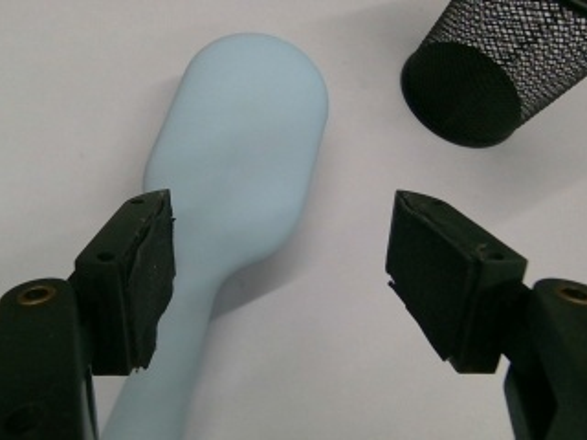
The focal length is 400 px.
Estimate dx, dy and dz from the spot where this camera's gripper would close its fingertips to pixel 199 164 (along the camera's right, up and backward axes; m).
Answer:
(-0.039, 0.026, -0.053)

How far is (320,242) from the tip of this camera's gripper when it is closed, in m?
0.10

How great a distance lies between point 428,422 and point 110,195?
0.19 metres

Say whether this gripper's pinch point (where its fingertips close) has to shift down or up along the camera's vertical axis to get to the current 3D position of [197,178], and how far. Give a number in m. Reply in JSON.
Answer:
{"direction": "up", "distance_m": 0.019}

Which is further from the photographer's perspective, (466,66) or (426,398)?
(466,66)

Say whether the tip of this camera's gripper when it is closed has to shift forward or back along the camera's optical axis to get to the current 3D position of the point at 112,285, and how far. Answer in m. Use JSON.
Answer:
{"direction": "back", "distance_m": 0.044}

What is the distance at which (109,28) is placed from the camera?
0.23 metres

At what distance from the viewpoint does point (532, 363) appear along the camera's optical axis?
72mm

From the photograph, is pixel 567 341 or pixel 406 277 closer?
pixel 567 341

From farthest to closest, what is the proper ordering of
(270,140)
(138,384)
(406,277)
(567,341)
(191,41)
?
(191,41) > (270,140) > (138,384) > (406,277) > (567,341)

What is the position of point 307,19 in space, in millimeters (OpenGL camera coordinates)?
(9, 137, -273)

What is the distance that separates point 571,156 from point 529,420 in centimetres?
26.9

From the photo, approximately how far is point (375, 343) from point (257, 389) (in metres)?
0.06

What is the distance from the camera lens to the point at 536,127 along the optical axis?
0.28 m

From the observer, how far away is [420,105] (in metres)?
0.26

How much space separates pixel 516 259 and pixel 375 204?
0.15 m

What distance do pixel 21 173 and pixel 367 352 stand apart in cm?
19.1

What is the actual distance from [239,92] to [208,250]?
75mm

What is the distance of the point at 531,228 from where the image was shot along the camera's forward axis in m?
0.25

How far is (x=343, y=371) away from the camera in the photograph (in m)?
0.19

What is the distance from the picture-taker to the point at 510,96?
223 millimetres

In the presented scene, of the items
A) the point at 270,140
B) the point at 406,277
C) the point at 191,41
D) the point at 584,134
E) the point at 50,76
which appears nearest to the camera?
the point at 406,277

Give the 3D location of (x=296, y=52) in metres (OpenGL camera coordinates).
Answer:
(0.001, 0.084, -0.201)

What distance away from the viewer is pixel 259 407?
172mm

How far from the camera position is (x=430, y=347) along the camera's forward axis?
0.20 metres

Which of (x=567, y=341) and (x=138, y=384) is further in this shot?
(x=138, y=384)

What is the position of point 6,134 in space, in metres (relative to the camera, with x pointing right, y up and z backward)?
(-0.146, 0.044, -0.189)
